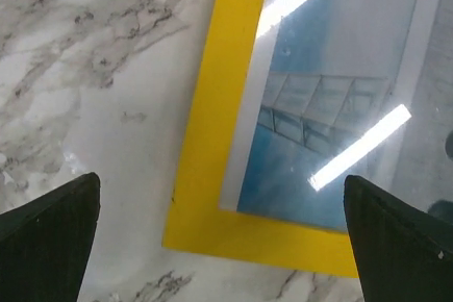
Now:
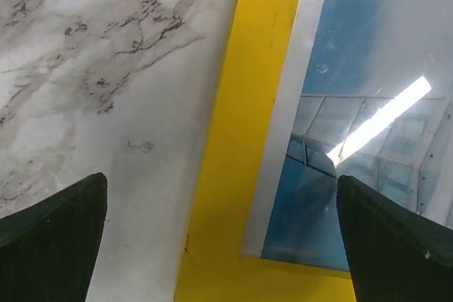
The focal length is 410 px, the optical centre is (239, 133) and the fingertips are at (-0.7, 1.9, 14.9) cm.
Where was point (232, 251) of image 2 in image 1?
[211, 206]
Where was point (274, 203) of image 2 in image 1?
[247, 165]
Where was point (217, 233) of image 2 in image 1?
[199, 187]
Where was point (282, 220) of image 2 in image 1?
[254, 180]
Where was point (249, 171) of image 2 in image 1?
[226, 134]
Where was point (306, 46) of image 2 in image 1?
[272, 33]
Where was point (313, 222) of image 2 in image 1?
[281, 181]
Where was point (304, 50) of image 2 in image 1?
[270, 36]
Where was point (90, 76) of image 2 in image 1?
[94, 57]
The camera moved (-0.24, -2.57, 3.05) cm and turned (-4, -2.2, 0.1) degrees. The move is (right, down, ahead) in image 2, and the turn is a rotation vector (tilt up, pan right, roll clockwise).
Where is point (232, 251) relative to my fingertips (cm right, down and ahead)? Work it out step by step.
Same point in image 1: (211, 206)
Lens distortion: small
Corrected for the turn = (211, 206) rotated by (4, 2.2, -0.1) degrees = (227, 177)
Disparity in y = 177 - 251 = -74 px
Pixels from centre = 177 - 133 = 44 px
Depth = (focal length * move down - pixels from centre * move ahead) / disparity = (410 * (-2.57) - 44 * 3.05) / (-74) = (-1053.7 - 134.2) / (-74) = -1187.9 / (-74) = 16.1 cm
Right of the camera = (x - centre x) * depth / focal length = (232 - 239) * 16.1 / 410 = -0.3 cm
Down from the camera = (y - centre y) * depth / focal length = (251 - 133) * 16.1 / 410 = 4.6 cm
From the fingertips = (right, down, depth) - fingertips = (-0.3, 4.6, 16.1) - (-0.7, 1.9, 14.9) = (0.4, 2.7, 1.2) cm
Would closing now pinch that exact spot? no
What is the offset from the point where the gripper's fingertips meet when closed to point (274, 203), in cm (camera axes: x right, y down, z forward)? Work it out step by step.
Same point in image 1: (247, 165)
Lens distortion: small
Corrected for the turn = (247, 165) rotated by (4, 2.2, -0.1) degrees = (263, 136)
Disparity in y = 136 - 203 = -67 px
Pixels from centre = 136 - 133 = 3 px
Depth = (focal length * move down - pixels from centre * move ahead) / disparity = (410 * (-2.57) - 3 * 3.05) / (-67) = (-1053.7 - 9.15) / (-67) = -1062.85 / (-67) = 15.9 cm
Right of the camera = (x - centre x) * depth / focal length = (274 - 239) * 15.9 / 410 = 1.4 cm
Down from the camera = (y - centre y) * depth / focal length = (203 - 133) * 15.9 / 410 = 2.7 cm
From the fingertips = (right, down, depth) - fingertips = (1.4, 2.7, 15.9) - (-0.7, 1.9, 14.9) = (2.1, 0.8, 1.0) cm
Would closing now pinch that exact spot? maybe
